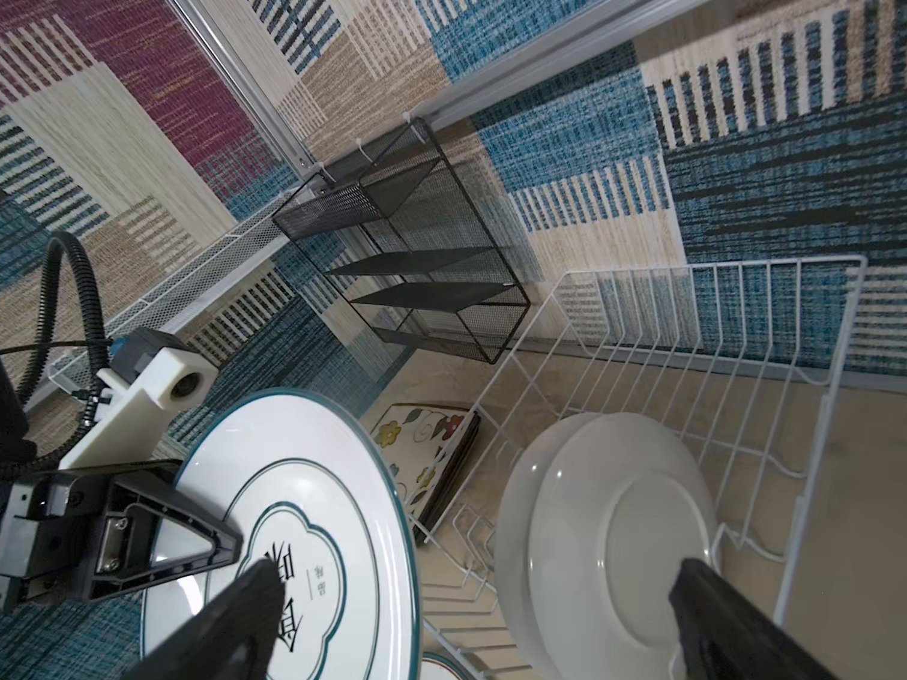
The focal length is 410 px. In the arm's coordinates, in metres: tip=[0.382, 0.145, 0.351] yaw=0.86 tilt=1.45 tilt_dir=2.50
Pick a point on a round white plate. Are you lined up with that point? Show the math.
Round white plate: pixel (283, 469)
Going straight down, the gripper lands: below the image
Offset right in the image ≈ -0.133 m
Offset up in the image ≈ 0.102 m
Image right, in the arm's axes = (cos(yaw), sin(yaw)) = (cos(0.86), sin(0.86)) = (0.652, 0.758)
Image up, in the arm's axes = (-sin(yaw), cos(yaw)) = (-0.758, 0.652)
Move = offset right × image right + offset up × image up = -0.133 × (0.652, 0.758) + 0.102 × (-0.758, 0.652) = (-0.164, -0.034) m
New position = tip + move = (0.382, 0.145) + (-0.164, -0.034) = (0.218, 0.111) m
Length of the move = √((-0.164)² + (-0.034)²) = 0.167 m
Lined up (within 0.02 m)? 0.167 ≥ 0.02, so no
